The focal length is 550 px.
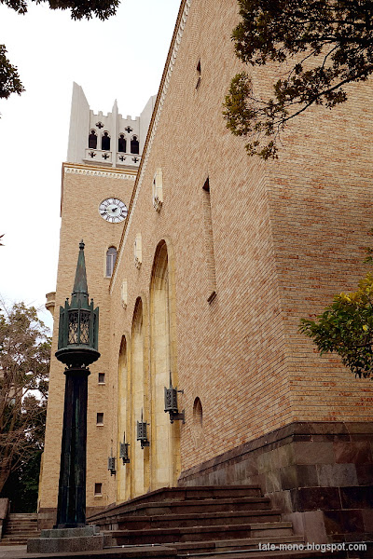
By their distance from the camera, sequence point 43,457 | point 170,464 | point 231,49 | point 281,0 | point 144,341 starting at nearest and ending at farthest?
point 281,0 → point 231,49 → point 170,464 → point 144,341 → point 43,457

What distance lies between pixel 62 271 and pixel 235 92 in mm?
25080

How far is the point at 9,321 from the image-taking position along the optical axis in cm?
3466

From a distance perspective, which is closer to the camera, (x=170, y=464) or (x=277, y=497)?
(x=277, y=497)

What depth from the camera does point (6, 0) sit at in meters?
6.08

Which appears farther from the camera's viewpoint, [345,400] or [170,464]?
[170,464]

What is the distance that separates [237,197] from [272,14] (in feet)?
16.3

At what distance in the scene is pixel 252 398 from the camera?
28.8ft

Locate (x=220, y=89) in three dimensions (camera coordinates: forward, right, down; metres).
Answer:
(11.55, 0.71, -3.96)

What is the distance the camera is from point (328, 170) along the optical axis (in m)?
9.16

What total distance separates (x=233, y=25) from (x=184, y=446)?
9183mm

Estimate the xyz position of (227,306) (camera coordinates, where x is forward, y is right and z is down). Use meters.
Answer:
(10.40, 0.76, 0.50)

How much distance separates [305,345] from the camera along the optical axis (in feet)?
25.4

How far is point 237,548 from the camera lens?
6441 millimetres

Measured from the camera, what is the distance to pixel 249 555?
5973mm

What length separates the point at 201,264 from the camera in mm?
12258

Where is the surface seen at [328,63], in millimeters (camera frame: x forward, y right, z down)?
(10336, 2657, -4034)

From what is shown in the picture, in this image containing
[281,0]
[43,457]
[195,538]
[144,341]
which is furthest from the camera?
[43,457]

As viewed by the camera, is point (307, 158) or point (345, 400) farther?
point (307, 158)

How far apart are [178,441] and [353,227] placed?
292 inches

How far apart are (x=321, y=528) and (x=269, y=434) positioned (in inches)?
58.4

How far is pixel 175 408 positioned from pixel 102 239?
61.8ft

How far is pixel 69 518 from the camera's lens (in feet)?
18.9
